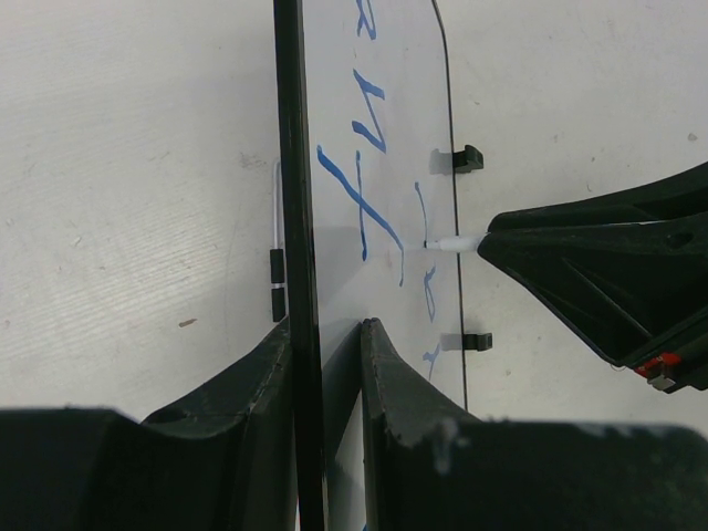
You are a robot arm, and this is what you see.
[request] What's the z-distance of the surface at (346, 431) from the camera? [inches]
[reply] The surface at (346, 431) sits about 5.0 inches away.
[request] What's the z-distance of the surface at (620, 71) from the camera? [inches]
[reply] The surface at (620, 71) sits about 18.7 inches away.
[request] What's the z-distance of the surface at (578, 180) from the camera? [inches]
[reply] The surface at (578, 180) sits about 17.8 inches away.
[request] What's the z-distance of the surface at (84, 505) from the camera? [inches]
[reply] The surface at (84, 505) sits about 1.2 inches away.
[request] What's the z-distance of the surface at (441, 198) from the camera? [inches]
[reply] The surface at (441, 198) sits about 12.8 inches away.
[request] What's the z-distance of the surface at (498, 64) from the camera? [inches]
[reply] The surface at (498, 64) sits about 17.0 inches away.
